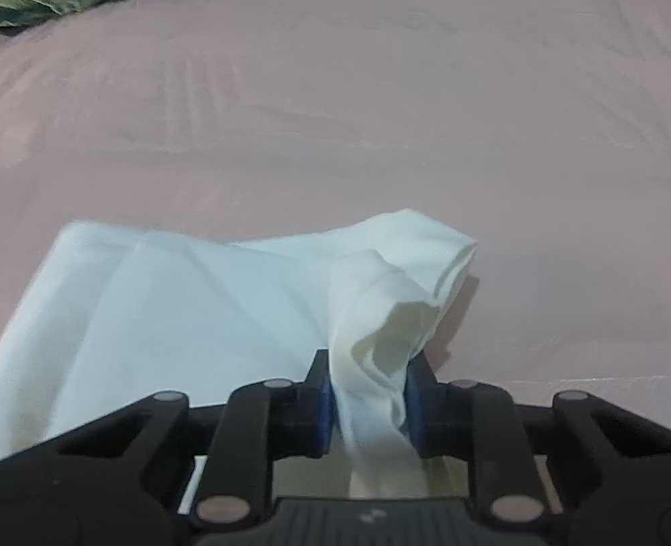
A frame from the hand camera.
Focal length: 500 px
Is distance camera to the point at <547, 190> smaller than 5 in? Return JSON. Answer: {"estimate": false}
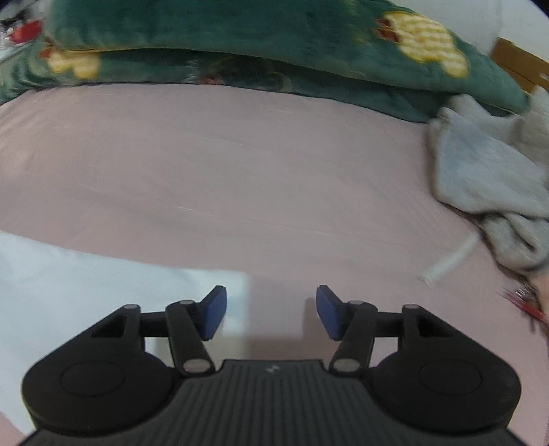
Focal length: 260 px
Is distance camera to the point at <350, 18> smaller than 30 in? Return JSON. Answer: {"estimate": true}
